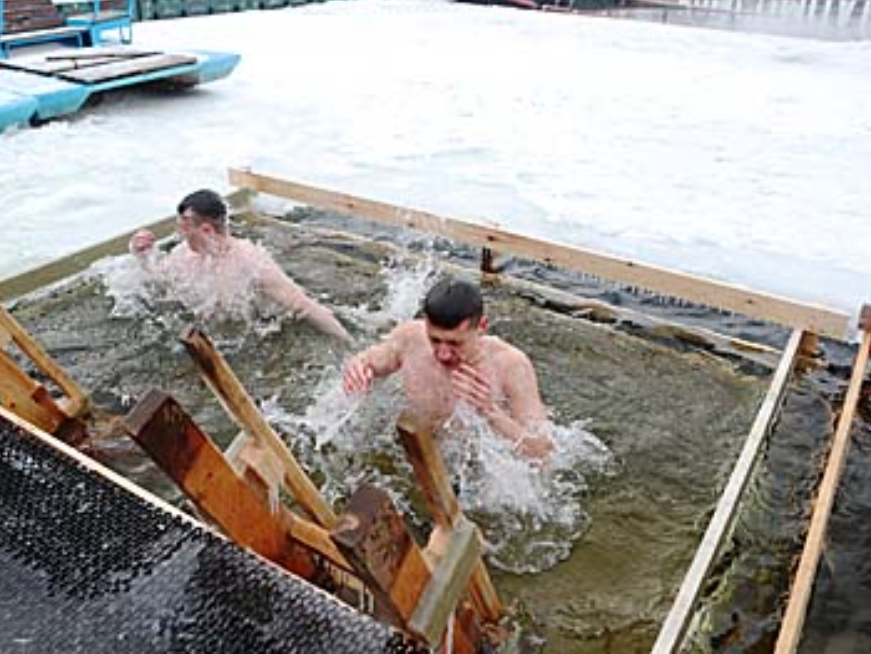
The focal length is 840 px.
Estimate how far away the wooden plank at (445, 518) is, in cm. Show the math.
Edge pixels: (403, 418), (485, 621)
True size ≈ 39.1 cm
Apparent size = √((485 − 403)² + (621 − 418)²) = 219 px
Depth = focal length × true size ÷ apparent size = 840 × 39.1 ÷ 219 = 150.0 cm
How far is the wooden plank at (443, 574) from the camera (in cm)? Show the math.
Edge pixels: (472, 521), (426, 641)
True size ≈ 21.8 cm
Apparent size = √((472 − 426)² + (641 − 521)²) = 129 px
Depth = focal length × true size ÷ apparent size = 840 × 21.8 ÷ 129 = 142.0 cm
